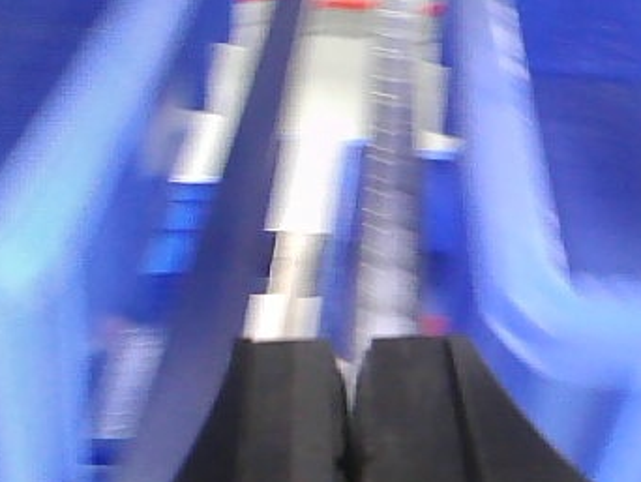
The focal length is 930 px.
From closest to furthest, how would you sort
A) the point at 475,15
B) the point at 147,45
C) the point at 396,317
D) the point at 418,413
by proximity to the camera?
1. the point at 418,413
2. the point at 147,45
3. the point at 475,15
4. the point at 396,317

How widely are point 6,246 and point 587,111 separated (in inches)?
19.40

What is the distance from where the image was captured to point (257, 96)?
62.8cm

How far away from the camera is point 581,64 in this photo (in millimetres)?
684

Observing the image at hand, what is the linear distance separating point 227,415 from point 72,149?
0.196 m

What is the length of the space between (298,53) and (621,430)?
47.6 cm

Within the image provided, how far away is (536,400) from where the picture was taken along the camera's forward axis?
0.264 meters

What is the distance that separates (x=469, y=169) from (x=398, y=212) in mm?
244

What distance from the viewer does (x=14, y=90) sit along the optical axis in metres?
0.609

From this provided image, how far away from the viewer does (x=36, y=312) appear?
27.4cm

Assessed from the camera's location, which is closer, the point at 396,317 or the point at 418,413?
the point at 418,413

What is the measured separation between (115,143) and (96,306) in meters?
0.070

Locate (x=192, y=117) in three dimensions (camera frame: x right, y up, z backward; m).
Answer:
(-0.072, 0.069, -0.519)

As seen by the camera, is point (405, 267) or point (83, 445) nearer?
point (83, 445)

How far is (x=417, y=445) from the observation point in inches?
3.79

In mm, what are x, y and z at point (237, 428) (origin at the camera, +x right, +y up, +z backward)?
(-8, -19, -97)

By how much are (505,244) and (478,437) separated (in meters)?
0.168

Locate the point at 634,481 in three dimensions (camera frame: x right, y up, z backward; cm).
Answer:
(9.5, -7.2, -29.0)

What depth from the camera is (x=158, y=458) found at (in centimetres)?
38.4

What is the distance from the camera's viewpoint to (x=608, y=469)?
28.4cm

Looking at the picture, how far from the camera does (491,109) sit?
0.321 metres

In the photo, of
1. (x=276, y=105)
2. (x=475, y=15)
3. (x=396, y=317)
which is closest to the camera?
(x=475, y=15)

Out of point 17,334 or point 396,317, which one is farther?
point 396,317
